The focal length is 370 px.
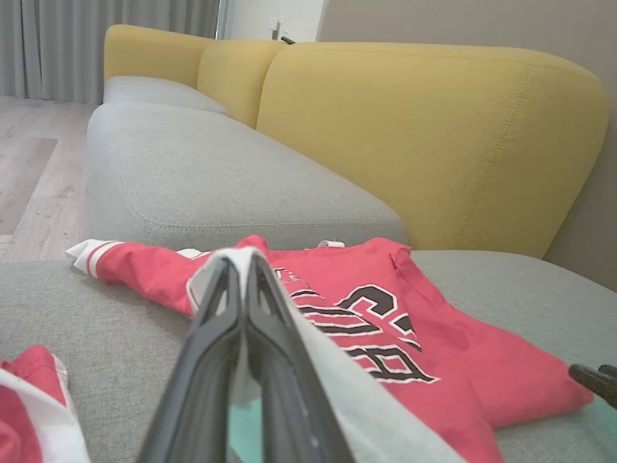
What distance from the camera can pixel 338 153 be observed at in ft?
3.529

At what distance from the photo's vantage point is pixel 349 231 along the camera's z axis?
27.09 inches

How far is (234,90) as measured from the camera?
1801 mm

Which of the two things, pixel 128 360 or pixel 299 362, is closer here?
pixel 299 362

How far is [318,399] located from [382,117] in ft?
3.059

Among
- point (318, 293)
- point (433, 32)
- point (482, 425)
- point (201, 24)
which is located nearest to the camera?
point (482, 425)

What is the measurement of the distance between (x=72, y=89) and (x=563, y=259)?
3430 mm

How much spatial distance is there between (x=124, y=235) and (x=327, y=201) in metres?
0.364

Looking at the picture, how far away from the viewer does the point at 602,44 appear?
0.849 metres

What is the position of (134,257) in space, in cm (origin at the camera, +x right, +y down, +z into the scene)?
(-13.1, 1.9, 26.4)

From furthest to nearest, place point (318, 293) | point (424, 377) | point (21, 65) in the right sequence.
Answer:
1. point (21, 65)
2. point (318, 293)
3. point (424, 377)

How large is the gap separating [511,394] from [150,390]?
0.228 m

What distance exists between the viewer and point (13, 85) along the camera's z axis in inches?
103.29

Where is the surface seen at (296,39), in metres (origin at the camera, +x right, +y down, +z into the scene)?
(-0.063, -0.994, 1.954)

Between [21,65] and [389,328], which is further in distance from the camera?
[21,65]

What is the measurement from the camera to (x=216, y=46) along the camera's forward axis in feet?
7.260

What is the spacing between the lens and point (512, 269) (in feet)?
1.811

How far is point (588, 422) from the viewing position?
0.278 metres

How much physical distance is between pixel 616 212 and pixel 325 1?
4.792 ft

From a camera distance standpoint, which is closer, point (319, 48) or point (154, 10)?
point (319, 48)

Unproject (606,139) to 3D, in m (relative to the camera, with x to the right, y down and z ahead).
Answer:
(0.593, -0.185, 0.843)

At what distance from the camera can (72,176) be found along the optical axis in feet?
4.738

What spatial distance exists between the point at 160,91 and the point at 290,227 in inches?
61.93
